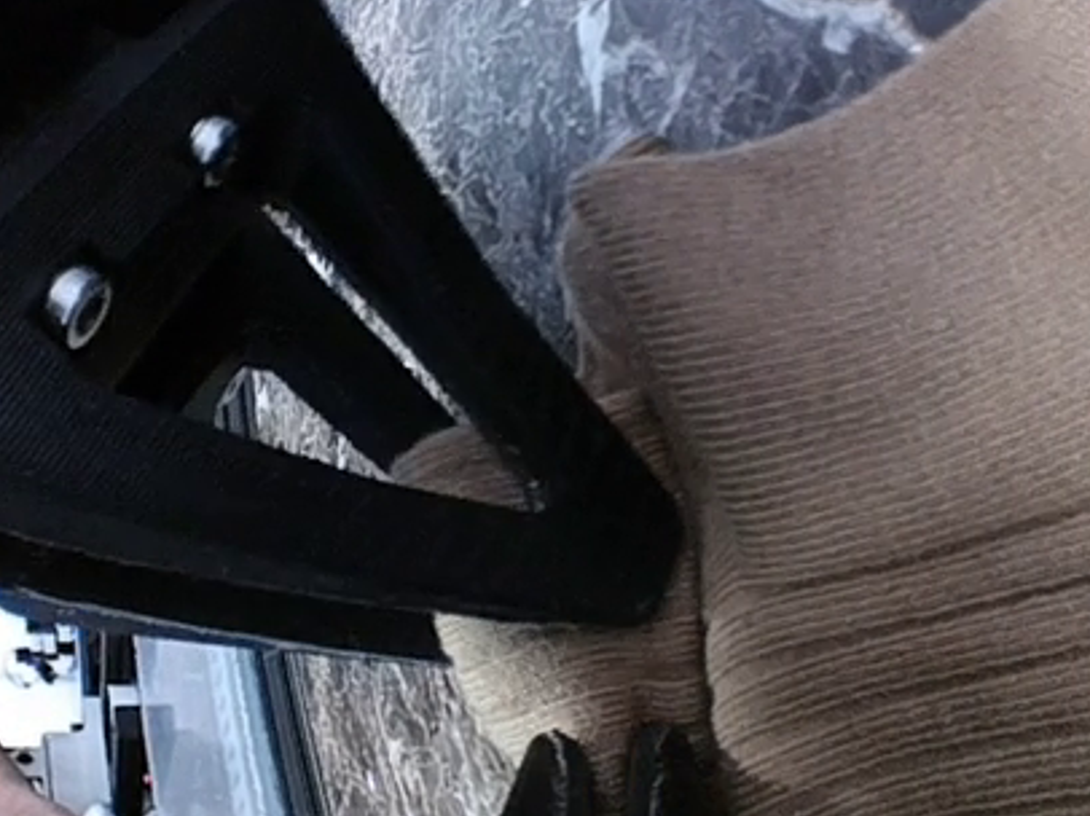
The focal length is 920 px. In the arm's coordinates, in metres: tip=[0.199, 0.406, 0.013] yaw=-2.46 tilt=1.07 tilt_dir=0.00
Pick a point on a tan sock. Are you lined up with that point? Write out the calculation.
Tan sock: at (1064, 369)
Where the gripper would land if lowered straight down: (609, 776)
Offset right in the picture ~ 0.049 m
Offset up in the picture ~ 0.043 m
Picture right, in the arm's axes = (cos(yaw), sin(yaw)) = (cos(-2.46), sin(-2.46)) = (-0.777, -0.630)
Picture up, in the arm's axes = (-sin(yaw), cos(yaw)) = (0.630, -0.777)
Move = offset right * picture right + offset up * picture up = 0.049 * (-0.777, -0.630) + 0.043 * (0.630, -0.777) = (-0.011, -0.064) m
Target = tip + move = (0.199, 0.406) + (-0.011, -0.064) = (0.188, 0.342) m
Distance to move = sqrt((-0.011)**2 + (-0.064)**2) = 0.065 m
Lined up (within 0.02 m)? 0.065 >= 0.02, so no
